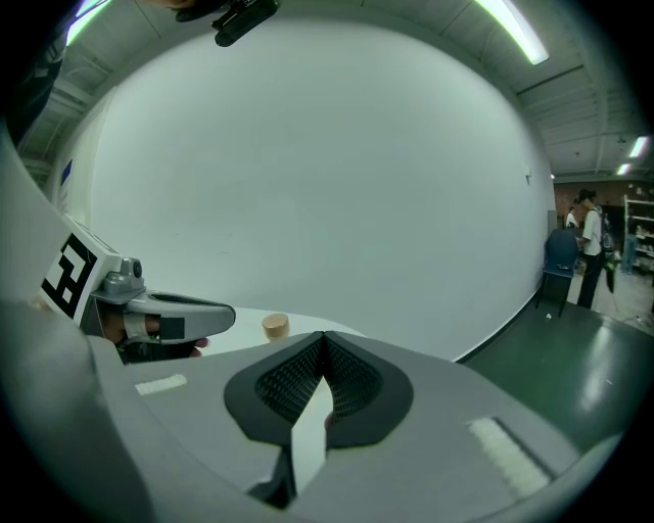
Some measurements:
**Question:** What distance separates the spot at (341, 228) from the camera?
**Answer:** 0.458 metres

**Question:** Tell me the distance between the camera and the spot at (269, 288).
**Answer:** 0.452 metres

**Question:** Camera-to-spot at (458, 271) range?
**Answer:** 0.558 metres

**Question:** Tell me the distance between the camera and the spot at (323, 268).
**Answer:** 0.467 metres

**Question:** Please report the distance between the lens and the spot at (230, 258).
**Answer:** 0.422 metres

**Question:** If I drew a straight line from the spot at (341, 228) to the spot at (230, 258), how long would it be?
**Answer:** 0.348 metres

